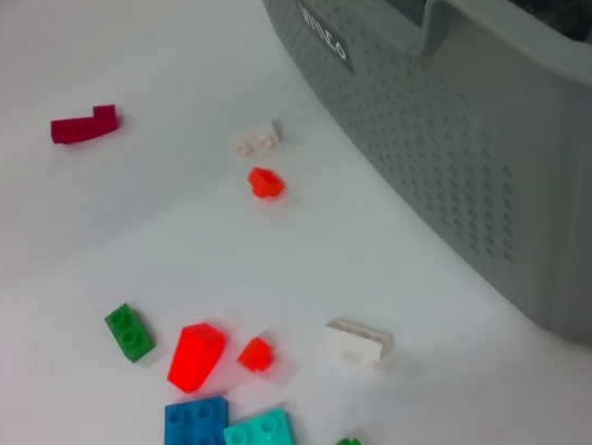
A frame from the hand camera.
depth of the teal block @ 261,444: 12.4 in
the green brick @ 126,328 width, estimated: 0.6 in
straight-line distance the green brick @ 126,328 to the teal block @ 261,444: 4.3 in
